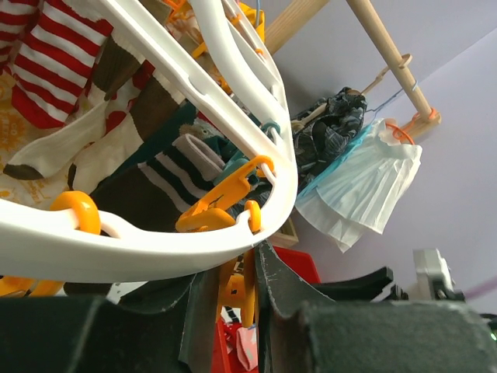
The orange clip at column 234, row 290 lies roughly 30 millimetres from the fingertips.
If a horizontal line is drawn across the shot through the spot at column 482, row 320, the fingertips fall above it.
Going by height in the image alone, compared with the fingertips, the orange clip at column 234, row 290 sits lower.
